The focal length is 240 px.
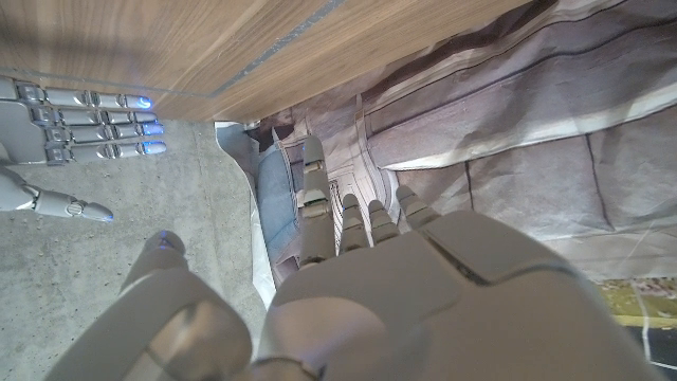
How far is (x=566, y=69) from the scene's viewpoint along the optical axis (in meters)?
0.370

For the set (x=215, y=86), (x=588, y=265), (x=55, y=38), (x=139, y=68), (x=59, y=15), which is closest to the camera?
(x=59, y=15)

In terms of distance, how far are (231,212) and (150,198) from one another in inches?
9.54

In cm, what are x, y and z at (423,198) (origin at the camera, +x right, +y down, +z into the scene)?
(20.4, 0.5, 53.4)

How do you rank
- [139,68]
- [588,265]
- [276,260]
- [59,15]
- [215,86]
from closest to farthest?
[59,15]
[588,265]
[139,68]
[215,86]
[276,260]

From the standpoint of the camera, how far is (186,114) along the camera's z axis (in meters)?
0.695

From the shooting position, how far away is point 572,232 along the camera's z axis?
375 mm

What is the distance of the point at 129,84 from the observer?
0.458 m

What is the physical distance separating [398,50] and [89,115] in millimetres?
506

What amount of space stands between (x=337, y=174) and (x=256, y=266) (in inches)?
20.33

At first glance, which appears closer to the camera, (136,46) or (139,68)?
(136,46)

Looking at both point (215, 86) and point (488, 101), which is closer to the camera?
point (488, 101)

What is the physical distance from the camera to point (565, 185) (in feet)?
1.242

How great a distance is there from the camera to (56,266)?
0.543m

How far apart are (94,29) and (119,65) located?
97mm

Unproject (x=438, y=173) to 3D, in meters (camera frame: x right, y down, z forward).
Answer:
(0.226, -0.045, 0.510)

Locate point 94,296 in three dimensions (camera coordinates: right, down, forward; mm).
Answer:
(-598, 232, 594)

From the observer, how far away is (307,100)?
0.709m

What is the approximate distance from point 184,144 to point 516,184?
0.874 m

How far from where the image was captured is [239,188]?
2.921 feet

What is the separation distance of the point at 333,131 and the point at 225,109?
33.7 centimetres

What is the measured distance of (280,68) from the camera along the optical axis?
48.4 cm

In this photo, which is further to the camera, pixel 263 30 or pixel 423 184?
pixel 423 184
